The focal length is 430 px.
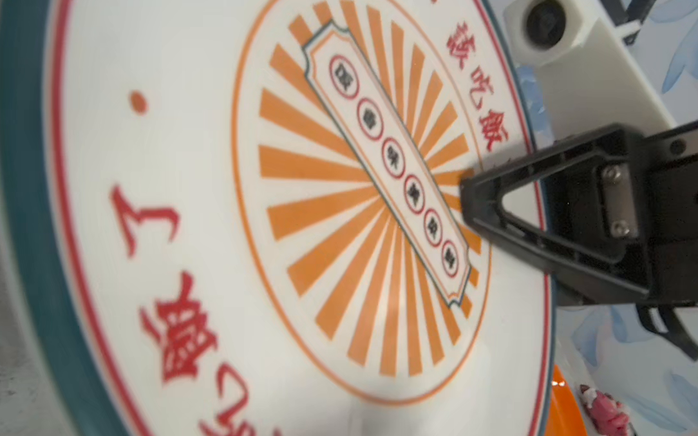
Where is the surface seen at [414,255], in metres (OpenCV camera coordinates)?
(0.018, 0.010, 0.124)

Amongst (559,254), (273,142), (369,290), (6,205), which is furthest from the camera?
(559,254)

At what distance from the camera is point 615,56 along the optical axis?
0.187 meters

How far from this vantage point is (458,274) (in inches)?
5.40

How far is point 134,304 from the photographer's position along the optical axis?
5.2 cm

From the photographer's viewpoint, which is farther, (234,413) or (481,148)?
(481,148)

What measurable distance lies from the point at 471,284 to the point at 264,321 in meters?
0.095

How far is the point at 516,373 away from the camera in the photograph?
152 mm

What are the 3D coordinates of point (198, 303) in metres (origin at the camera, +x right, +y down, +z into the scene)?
(-0.021, 0.011, 0.060)

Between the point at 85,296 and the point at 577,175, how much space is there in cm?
18.3

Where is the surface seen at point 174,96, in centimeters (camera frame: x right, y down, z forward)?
(-2.6, -1.7, 6.2)

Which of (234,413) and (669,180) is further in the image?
(669,180)

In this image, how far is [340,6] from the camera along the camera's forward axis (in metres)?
0.110

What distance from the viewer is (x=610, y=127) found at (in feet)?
0.563

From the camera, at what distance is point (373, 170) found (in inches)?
4.46

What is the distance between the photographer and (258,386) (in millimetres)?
67

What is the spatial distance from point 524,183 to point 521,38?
0.081m

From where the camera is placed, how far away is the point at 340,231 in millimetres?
98

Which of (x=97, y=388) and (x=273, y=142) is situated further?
(x=273, y=142)

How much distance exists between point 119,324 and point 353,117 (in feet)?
0.243

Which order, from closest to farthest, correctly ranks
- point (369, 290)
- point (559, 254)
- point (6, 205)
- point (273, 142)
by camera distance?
point (6, 205)
point (273, 142)
point (369, 290)
point (559, 254)

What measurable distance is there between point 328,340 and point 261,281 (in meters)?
0.021
